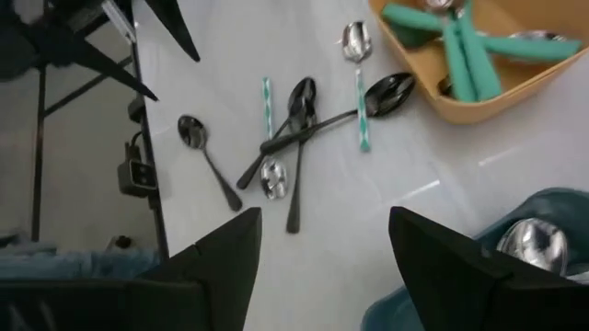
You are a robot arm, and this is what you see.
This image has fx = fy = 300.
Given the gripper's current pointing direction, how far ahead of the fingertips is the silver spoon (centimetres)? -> Roughly 10.8 centimeters.
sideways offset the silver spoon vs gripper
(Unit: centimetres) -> 17.9 centimeters to the right.
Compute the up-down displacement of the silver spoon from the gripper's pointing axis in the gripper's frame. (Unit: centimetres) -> 8.6 centimeters down.
